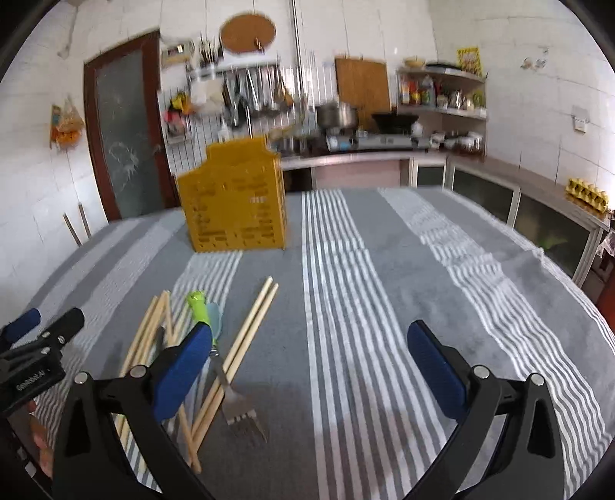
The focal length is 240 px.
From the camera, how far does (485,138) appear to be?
1.30m

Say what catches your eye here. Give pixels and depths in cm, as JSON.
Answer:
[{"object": "green-handled fork", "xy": [236, 405], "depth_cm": 14.5}]

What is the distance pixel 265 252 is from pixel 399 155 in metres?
1.08

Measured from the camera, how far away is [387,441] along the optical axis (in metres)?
0.11

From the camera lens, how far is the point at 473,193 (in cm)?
113.4

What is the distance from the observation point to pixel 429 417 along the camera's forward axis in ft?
0.39

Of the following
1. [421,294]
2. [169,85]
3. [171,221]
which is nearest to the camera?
[421,294]

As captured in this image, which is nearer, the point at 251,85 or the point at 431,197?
the point at 431,197

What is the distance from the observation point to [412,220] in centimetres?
38.2

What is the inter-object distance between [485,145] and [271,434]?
208.8cm

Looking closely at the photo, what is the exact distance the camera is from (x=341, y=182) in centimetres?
116.7

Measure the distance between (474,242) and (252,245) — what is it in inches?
13.36

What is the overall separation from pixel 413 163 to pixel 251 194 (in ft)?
3.84

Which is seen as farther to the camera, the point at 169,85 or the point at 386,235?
the point at 169,85

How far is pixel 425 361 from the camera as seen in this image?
0.282 feet

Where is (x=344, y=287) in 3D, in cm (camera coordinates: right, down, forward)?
(3.9, 3.8, 25.8)

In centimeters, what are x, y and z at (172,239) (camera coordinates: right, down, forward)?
(-26.4, -2.6, 40.3)

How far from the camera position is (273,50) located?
1.12m
